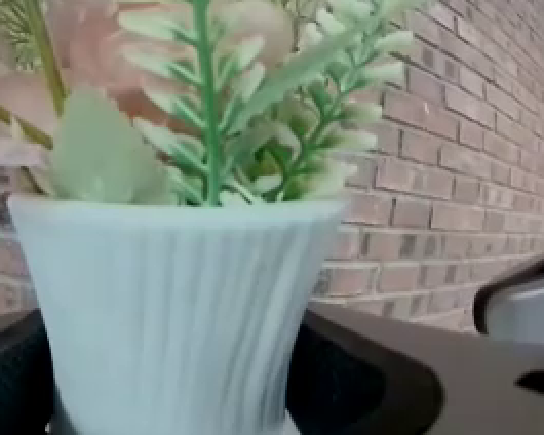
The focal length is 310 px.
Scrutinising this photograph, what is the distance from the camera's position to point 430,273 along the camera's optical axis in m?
0.659

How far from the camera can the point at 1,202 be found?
0.852 feet

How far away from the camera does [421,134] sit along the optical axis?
0.575 metres

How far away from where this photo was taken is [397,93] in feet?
1.729

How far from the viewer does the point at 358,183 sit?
0.508 meters

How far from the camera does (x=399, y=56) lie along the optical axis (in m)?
0.521

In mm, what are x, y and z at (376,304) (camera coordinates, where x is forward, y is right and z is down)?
(587, 188, 155)

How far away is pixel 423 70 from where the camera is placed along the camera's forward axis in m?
0.562

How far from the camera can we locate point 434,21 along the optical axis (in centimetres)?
56.9

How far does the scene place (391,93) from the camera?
0.519 m
